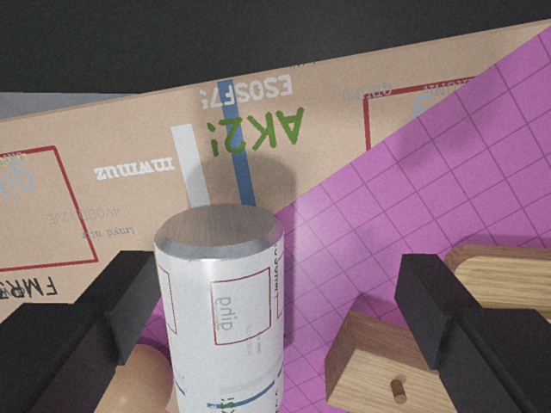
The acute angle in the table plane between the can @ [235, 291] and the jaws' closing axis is 89°.
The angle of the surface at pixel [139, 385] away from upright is 27°.
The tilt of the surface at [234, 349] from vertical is 68°.
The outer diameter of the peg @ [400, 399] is 0.7cm.
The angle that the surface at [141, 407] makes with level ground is 50°.
